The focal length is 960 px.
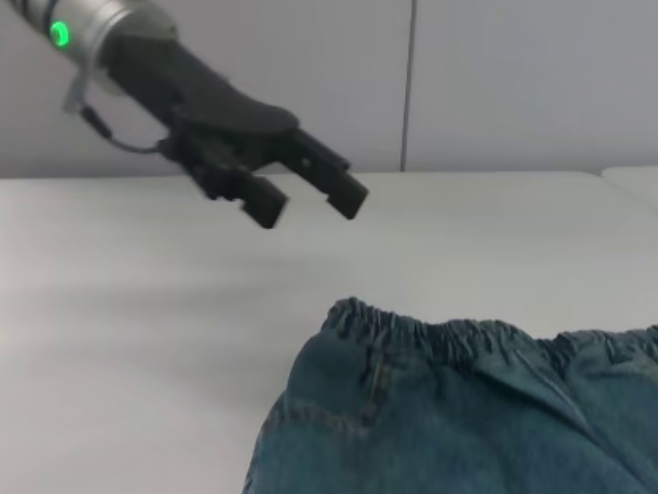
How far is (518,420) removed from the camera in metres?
0.492

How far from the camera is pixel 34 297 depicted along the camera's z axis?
630 millimetres

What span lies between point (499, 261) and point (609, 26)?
0.314 m

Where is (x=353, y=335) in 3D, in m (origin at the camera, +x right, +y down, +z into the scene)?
(0.014, 0.050, 0.543)

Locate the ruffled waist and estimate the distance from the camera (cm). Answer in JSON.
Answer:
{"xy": [504, 342], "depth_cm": 54.3}

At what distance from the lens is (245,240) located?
0.738 meters

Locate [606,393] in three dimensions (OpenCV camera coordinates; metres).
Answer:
(0.150, 0.079, 0.520)

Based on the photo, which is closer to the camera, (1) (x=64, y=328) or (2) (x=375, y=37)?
(1) (x=64, y=328)

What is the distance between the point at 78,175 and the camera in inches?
34.93

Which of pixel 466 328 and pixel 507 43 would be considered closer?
pixel 466 328

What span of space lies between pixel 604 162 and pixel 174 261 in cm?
48.2

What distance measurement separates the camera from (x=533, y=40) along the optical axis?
89.1 centimetres

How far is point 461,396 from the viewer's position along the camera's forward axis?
513 mm

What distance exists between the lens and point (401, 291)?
660mm

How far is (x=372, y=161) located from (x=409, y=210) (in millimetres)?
117

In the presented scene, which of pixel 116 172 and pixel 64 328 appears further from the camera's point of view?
pixel 116 172

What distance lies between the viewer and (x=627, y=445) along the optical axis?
473 mm

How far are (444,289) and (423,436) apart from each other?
19.7 centimetres
